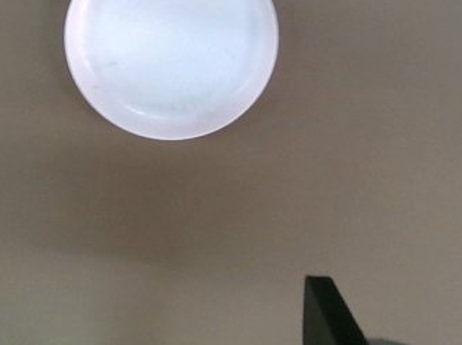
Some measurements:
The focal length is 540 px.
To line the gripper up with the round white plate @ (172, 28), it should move 0.2 centimeters right and 8.1 centimeters up.
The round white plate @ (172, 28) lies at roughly 48.2 centimeters from the camera.
